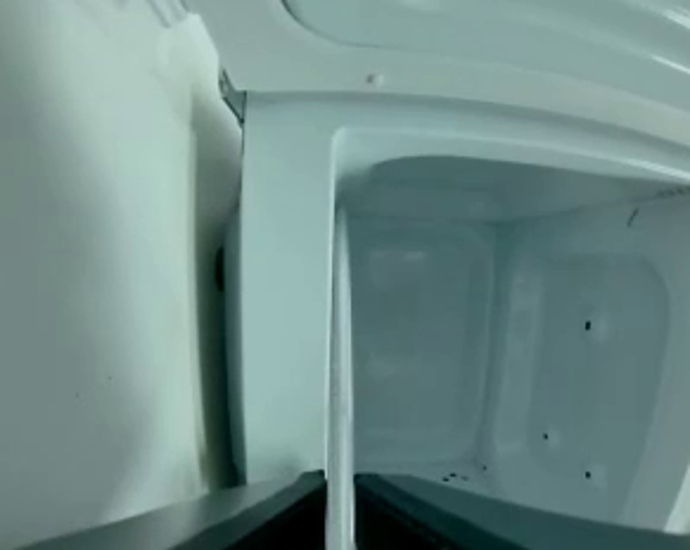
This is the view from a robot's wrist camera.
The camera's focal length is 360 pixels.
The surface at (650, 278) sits 16.2 centimeters from the camera.
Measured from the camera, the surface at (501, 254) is 34.4 centimeters away.
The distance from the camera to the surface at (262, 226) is 10.4 centimeters.
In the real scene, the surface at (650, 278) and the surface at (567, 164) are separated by 10.5 centimeters, point to point.
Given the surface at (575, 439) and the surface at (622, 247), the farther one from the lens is the surface at (575, 439).
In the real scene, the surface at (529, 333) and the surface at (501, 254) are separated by 8.3 centimeters, point to point.
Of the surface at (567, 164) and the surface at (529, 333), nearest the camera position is the surface at (567, 164).
